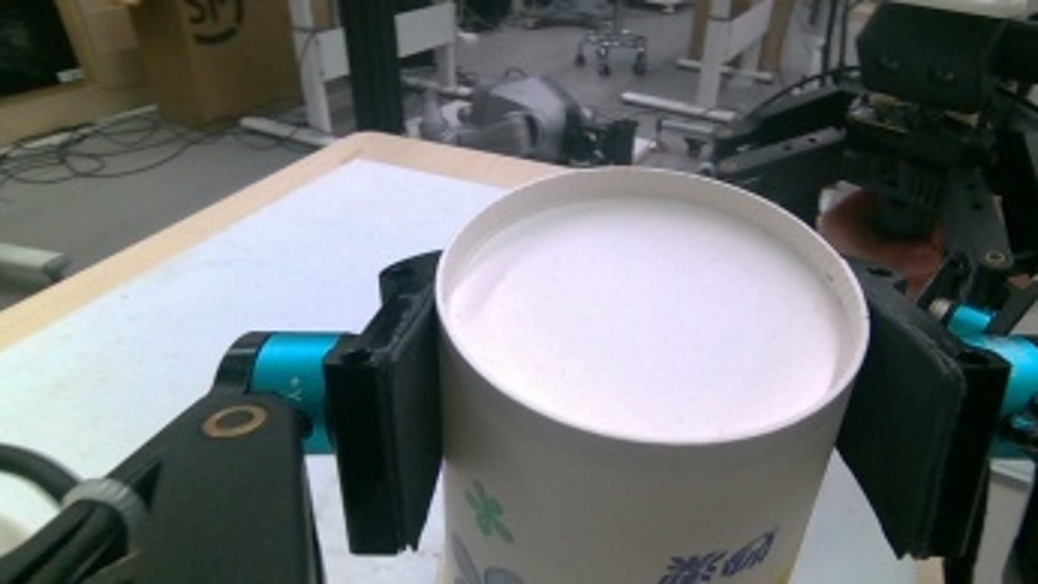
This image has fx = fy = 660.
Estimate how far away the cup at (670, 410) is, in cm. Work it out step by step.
Actual span ≈ 5.0 cm
Endpoints: (443, 410), (840, 410)
Span in pixels = 840 - 443 = 397 px
Depth = focal length × actual span / span in pixels = 660 × 5.0 / 397 = 8.3 cm
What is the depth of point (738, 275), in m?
0.098
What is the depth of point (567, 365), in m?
0.083
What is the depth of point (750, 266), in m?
0.099
